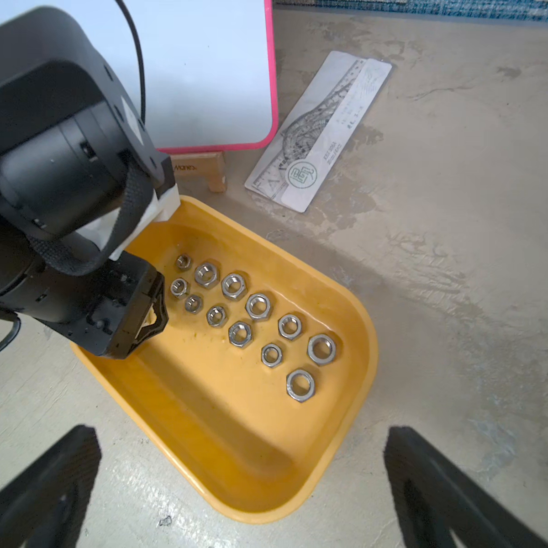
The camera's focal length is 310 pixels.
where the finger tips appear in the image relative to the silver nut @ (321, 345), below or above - below
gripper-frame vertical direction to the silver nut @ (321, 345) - down
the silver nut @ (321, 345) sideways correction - 7 cm to the right
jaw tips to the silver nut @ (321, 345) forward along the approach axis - 16 cm
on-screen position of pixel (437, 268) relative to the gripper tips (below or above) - above
